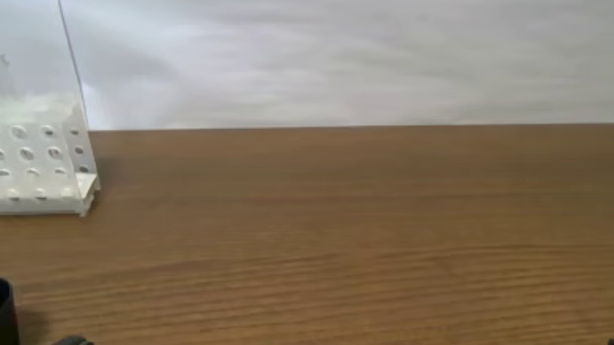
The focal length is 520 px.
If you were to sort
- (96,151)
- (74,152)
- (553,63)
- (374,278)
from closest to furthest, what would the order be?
(374,278), (74,152), (96,151), (553,63)

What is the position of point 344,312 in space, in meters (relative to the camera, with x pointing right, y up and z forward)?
(0.026, -0.097, 0.349)

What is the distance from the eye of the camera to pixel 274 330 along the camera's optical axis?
13.20 inches

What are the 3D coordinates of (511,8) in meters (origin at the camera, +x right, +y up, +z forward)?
(0.233, 0.186, 0.581)

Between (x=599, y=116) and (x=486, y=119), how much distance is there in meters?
0.156

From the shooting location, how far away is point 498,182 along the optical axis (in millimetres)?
516

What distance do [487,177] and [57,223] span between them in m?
0.408

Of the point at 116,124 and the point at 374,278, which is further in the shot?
the point at 116,124

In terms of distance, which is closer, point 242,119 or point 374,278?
point 374,278

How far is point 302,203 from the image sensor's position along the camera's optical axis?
47.9 centimetres

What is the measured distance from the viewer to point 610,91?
63.7 centimetres

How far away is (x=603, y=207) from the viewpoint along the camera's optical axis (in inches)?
18.53

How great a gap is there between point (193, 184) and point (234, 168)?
0.048m

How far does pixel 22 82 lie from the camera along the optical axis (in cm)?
59.9

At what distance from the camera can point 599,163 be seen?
553mm

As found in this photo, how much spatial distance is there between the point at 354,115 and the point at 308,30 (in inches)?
4.52

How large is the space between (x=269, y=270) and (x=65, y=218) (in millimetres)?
196

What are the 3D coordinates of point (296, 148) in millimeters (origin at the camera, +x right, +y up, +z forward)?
(-11, 27, 587)

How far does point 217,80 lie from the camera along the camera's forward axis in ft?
1.999

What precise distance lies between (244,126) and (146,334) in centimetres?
34.3

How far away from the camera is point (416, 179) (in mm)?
519

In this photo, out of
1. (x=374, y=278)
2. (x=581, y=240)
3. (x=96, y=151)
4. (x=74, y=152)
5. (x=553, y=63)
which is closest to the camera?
(x=374, y=278)

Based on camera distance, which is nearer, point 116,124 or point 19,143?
point 19,143
